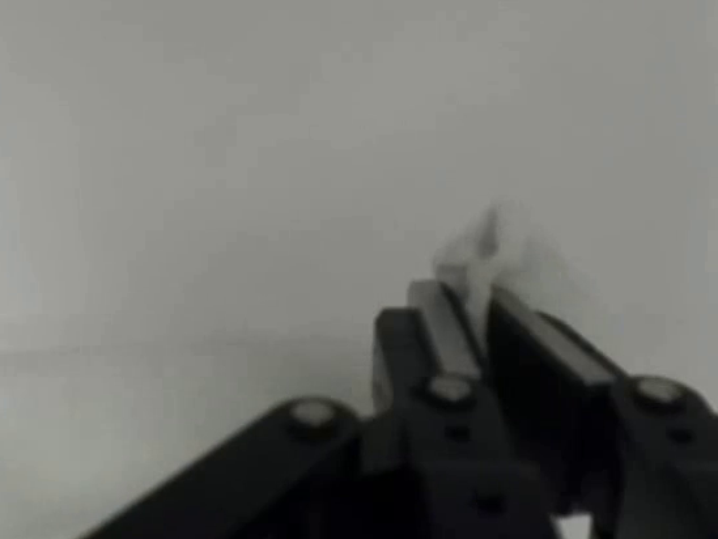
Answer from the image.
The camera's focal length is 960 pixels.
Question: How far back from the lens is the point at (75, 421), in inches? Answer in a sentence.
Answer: The point at (75, 421) appears at a camera distance of 9.7 in.

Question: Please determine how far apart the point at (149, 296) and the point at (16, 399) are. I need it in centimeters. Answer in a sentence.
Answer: The distance of the point at (149, 296) from the point at (16, 399) is about 4.4 cm.

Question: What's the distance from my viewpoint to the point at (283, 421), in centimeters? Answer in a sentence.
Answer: The point at (283, 421) appears at a camera distance of 11.9 cm.

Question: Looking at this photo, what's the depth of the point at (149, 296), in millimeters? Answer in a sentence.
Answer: The point at (149, 296) sits 246 mm from the camera.

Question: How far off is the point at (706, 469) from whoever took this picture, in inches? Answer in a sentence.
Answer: The depth of the point at (706, 469) is 4.3 in.

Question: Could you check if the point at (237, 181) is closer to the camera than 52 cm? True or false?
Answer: True

